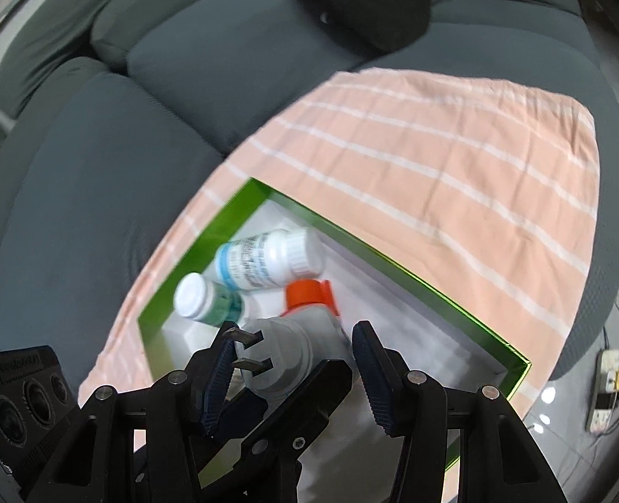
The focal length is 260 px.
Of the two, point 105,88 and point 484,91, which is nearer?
point 484,91

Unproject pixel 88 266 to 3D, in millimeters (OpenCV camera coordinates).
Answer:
(-350, 21, 310)

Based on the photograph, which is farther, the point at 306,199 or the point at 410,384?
the point at 306,199

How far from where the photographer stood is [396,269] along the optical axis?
137 mm

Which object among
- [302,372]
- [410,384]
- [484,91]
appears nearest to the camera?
[410,384]

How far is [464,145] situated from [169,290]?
12.89 inches

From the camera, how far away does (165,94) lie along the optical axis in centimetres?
33.5

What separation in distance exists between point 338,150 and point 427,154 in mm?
112

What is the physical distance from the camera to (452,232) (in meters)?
0.195

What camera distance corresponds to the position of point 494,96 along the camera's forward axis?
7.93 inches

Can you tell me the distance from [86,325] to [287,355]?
0.461 m

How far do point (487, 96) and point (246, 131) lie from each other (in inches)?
14.61

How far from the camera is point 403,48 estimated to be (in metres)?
0.405

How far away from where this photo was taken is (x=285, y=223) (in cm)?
25.2

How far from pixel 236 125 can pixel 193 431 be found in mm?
445

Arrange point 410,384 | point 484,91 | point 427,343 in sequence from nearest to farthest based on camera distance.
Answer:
point 410,384 < point 427,343 < point 484,91

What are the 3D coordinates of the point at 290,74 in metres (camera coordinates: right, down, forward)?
(-0.030, -0.316, 0.392)

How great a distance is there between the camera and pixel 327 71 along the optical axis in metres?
0.411

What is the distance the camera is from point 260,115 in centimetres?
40.6

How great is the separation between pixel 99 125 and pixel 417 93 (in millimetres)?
460

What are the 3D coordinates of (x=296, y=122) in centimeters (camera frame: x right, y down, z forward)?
(-1.7, -19.6, 36.6)

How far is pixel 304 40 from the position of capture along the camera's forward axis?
0.372m
